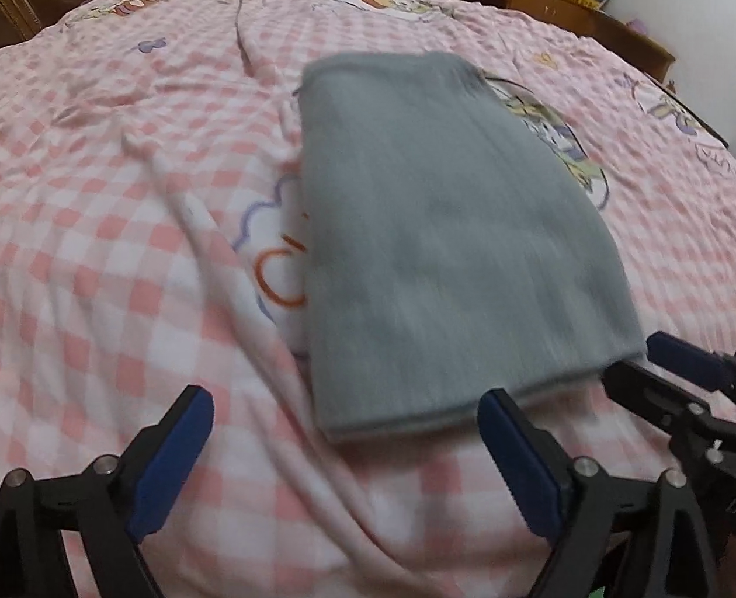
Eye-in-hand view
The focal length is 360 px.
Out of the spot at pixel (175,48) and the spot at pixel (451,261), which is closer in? spot at pixel (451,261)
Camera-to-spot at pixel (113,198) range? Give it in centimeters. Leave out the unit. 16.7
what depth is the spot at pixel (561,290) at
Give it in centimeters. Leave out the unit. 14.7
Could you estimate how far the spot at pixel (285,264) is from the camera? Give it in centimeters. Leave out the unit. 16.0
